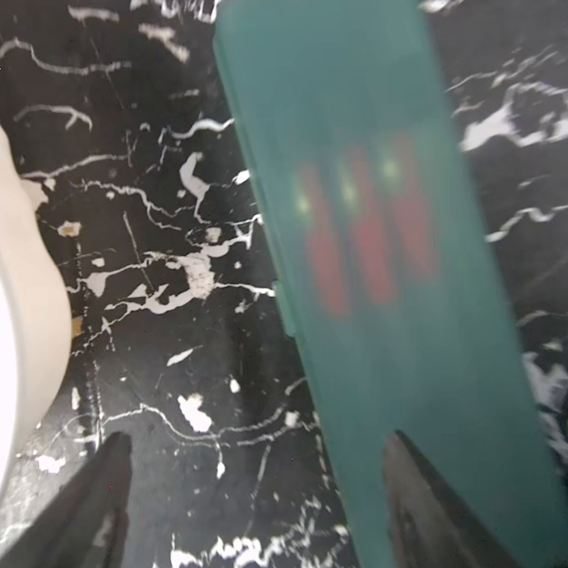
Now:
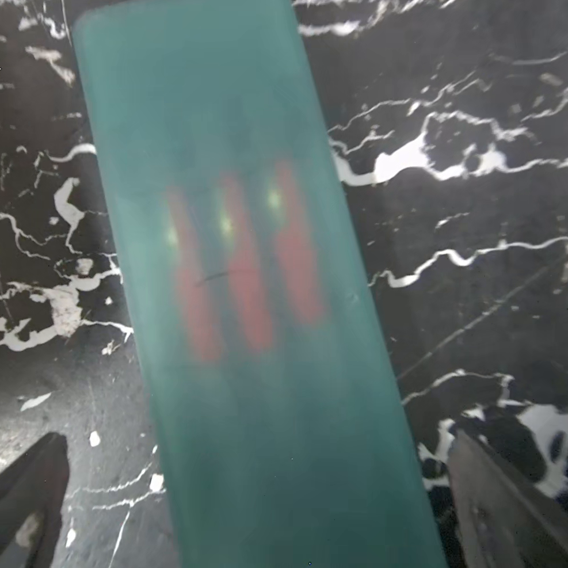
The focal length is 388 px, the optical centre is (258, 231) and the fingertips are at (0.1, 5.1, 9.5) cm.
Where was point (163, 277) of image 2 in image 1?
[299, 239]
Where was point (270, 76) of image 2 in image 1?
[394, 56]
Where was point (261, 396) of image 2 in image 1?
[394, 337]
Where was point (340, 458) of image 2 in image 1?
[463, 383]
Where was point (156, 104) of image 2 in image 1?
[292, 83]
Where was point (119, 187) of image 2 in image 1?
[265, 159]
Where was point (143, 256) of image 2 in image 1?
[285, 222]
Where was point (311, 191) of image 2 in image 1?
[431, 160]
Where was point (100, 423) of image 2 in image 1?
[238, 373]
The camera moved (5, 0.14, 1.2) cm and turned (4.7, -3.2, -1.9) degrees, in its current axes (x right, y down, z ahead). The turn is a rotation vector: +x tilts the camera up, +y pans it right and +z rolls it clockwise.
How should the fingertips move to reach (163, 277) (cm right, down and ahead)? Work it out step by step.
Match in image 1: (299, 239)
Lens distortion: small
With the camera's turn undone = (299, 239) rotated by (-4.7, 3.2, 1.9) degrees = (321, 273)
Shift in x = 321 - 163 = 158 px
Pixels from centre = 321 - 258 = 63 px
Depth = (focal length × move right - pixels from centre × move ahead) / shift = (388 × 5 - 63 × 1.2) / 158 = (1940 - 75.6) / 158 = 1864.4 / 158 = 11.8 cm
Right of the camera = (x - centre x) × depth / focal length = (163 - 258) × 11.8 / 388 = -2.9 cm
Down from the camera = (y - centre y) × depth / focal length = (277 - 231) × 11.8 / 388 = 1.4 cm
Offset = (right, down, depth) - fingertips = (-2.9, 1.4, 11.8) - (0.1, 5.1, 9.5) = (-3.0, -3.7, 2.3) cm
Between the fingers? no
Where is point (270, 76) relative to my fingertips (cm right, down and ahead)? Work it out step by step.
Match in image 1: (394, 56)
Lens distortion: small
With the camera's turn undone = (394, 56) rotated by (-4.7, 3.2, 1.9) degrees = (419, 95)
Shift in x = 419 - 270 = 149 px
Pixels from centre = 419 - 258 = 161 px
Depth = (focal length × move right - pixels from centre × move ahead) / shift = (388 × 5 - 161 × 1.2) / 149 = (1940 - 193.2) / 149 = 1746.8 / 149 = 11.7 cm
Right of the camera ≈ 0.4 cm
Down from the camera ≈ -4.3 cm
Offset = (right, down, depth) - fingertips = (0.4, -4.3, 11.7) - (0.1, 5.1, 9.5) = (0.3, -9.4, 2.2) cm
Between the fingers? no
